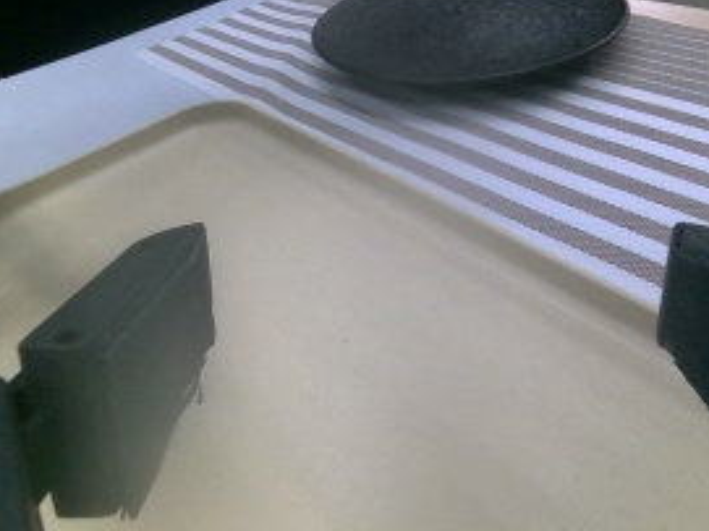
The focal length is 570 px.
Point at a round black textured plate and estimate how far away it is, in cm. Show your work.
Pixel: (487, 22)
Opposite edges: (312, 38), (627, 9)
Size in pixels = sqrt((627 - 312)^2 + (38 - 9)^2) = 316 px
True size: about 20.2 cm
Distance from the camera = focal length * true size / size in pixels = 570 * 20.2 / 316 = 36.4 cm
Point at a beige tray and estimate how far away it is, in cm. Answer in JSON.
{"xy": [448, 393], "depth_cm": 17.9}
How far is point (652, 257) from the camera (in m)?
0.218
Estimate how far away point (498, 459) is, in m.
0.161
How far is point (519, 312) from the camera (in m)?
0.200
